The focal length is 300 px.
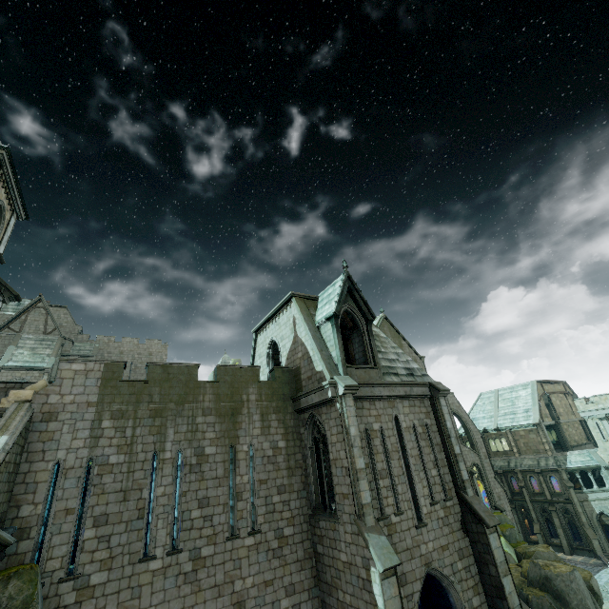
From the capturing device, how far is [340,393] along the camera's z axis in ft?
45.6

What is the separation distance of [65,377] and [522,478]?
2126 inches

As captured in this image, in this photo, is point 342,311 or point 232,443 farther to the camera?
point 342,311

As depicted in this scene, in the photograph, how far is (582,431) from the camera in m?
46.9

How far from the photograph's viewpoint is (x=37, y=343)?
124ft

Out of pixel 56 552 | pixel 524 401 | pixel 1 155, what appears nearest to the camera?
pixel 56 552

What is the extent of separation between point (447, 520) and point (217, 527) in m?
10.6

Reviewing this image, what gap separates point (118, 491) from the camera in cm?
1154

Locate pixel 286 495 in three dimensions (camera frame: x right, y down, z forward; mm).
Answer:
(-839, 9090, 14508)

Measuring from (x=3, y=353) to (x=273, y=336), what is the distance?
38012 millimetres

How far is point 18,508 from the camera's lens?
1010 cm

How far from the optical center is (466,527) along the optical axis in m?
14.7

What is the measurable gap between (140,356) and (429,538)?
45154mm

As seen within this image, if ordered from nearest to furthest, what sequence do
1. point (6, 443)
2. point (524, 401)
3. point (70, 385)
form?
point (6, 443), point (70, 385), point (524, 401)

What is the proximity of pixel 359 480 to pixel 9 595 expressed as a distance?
1100 cm

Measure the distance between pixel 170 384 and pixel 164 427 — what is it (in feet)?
6.07

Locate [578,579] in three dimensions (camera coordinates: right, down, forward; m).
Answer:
(15.62, 15.73, 17.39)

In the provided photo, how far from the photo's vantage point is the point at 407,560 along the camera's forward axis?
12516mm

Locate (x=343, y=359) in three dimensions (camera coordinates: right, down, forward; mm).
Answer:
(1967, 2725, 15164)

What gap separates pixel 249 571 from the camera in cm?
1239

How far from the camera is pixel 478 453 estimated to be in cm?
4003

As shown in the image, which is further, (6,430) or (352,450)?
(352,450)

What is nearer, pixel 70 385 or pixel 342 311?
pixel 70 385
